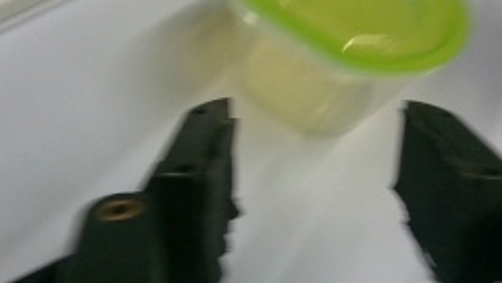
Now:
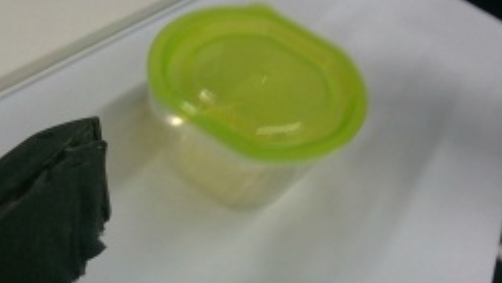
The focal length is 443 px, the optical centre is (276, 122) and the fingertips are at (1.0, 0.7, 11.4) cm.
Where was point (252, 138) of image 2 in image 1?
[347, 47]
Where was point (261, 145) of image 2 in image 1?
[356, 55]
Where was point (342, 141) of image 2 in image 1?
[444, 58]
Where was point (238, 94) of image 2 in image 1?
[324, 1]
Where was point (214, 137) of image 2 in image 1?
[306, 42]
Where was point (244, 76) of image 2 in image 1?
out of view
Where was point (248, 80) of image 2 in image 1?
out of view
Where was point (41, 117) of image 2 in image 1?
[91, 35]
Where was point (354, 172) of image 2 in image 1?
[437, 97]
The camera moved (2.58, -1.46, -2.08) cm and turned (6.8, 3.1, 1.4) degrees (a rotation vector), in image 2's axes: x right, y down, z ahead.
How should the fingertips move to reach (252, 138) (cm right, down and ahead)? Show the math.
Same point in image 1: (347, 47)
Lens distortion: small
Corrected for the turn = (347, 47) rotated by (-6.8, -3.1, -1.4) degrees = (321, 99)
Parallax in x = 321 - 252 = 69 px
Pixels from centre = 321 - 276 = 45 px
Depth = (focal length * move right - pixels from centre * move ahead) / parallax = (443 * 2.58 - 45 * (-2.08)) / 69 = (1142.94 - (-93.6)) / 69 = 1236.54 / 69 = 17.9 cm
Right of the camera = (x - centre x) * depth / focal length = (252 - 276) * 17.9 / 443 = -1.0 cm
Down from the camera = (y - centre y) * depth / focal length = (138 - 122) * 17.9 / 443 = 0.6 cm
Offset = (right, down, depth) - fingertips = (-1.0, 0.6, 17.9) - (1.0, 0.7, 11.4) = (-2.0, -0.1, 6.5) cm
If I closed now, would that point be between the fingertips? no
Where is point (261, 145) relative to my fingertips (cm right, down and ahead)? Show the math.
Same point in image 1: (356, 55)
Lens distortion: small
Corrected for the turn = (356, 55) rotated by (-6.8, -3.1, -1.4) degrees = (330, 107)
Parallax in x = 330 - 261 = 69 px
Pixels from centre = 330 - 276 = 54 px
Depth = (focal length * move right - pixels from centre * move ahead) / parallax = (443 * 2.58 - 54 * (-2.08)) / 69 = (1142.94 - (-112.32)) / 69 = 1255.26 / 69 = 18.2 cm
Right of the camera = (x - centre x) * depth / focal length = (261 - 276) * 18.2 / 443 = -0.6 cm
Down from the camera = (y - centre y) * depth / focal length = (145 - 122) * 18.2 / 443 = 0.9 cm
Offset = (right, down, depth) - fingertips = (-0.6, 0.9, 18.2) - (1.0, 0.7, 11.4) = (-1.6, 0.2, 6.8) cm
If I closed now, would that point be between the fingertips? no
